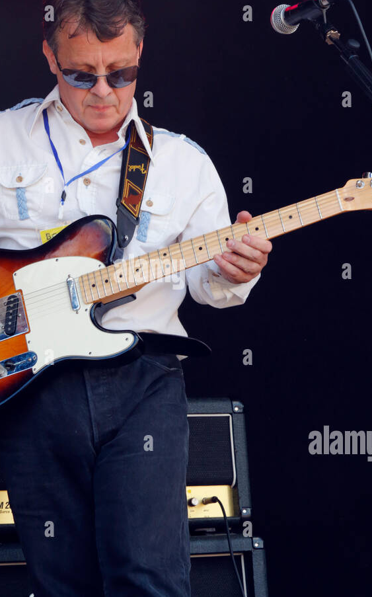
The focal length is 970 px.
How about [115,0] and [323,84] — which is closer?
[115,0]

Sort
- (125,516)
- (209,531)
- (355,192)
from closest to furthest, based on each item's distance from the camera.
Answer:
(125,516) → (355,192) → (209,531)

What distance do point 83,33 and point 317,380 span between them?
1848 mm

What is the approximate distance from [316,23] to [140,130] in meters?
0.55

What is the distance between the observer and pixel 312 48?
3.94 metres

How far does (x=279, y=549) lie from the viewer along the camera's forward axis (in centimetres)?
375

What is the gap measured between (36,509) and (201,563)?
0.76 meters

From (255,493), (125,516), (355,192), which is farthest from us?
(255,493)

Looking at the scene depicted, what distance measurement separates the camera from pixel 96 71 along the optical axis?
8.23ft

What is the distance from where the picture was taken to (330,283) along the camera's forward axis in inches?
153

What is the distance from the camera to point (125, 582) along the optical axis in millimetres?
2054

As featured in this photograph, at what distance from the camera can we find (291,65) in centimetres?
394

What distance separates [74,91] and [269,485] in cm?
187

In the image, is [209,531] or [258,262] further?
[209,531]

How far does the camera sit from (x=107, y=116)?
256cm

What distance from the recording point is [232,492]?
2.94 meters

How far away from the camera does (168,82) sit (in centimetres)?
391

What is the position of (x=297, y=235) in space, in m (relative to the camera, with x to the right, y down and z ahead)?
(0.45, -0.25, 3.90)

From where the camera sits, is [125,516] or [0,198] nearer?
[125,516]

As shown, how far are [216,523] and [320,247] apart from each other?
141 cm

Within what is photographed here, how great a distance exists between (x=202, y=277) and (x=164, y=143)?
0.41 meters

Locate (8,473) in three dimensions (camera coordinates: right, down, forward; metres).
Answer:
(-0.42, 0.41, 2.28)

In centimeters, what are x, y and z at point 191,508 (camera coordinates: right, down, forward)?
(2, 63, 288)
